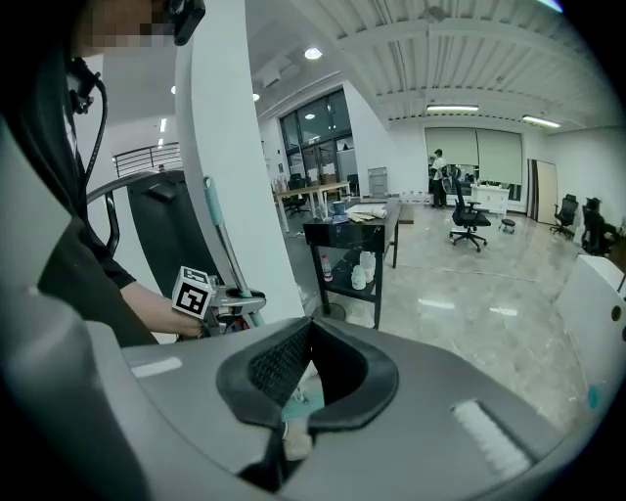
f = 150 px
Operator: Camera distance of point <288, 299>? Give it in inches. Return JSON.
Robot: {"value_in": 23.4}
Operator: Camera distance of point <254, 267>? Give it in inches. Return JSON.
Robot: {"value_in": 17.8}
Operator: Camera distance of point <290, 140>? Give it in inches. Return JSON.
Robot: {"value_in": 245.0}
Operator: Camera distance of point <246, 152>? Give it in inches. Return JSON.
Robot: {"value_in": 14.9}
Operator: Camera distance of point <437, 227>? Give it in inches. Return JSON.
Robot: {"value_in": 99.5}
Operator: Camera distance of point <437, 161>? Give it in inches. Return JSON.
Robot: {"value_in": 125.1}
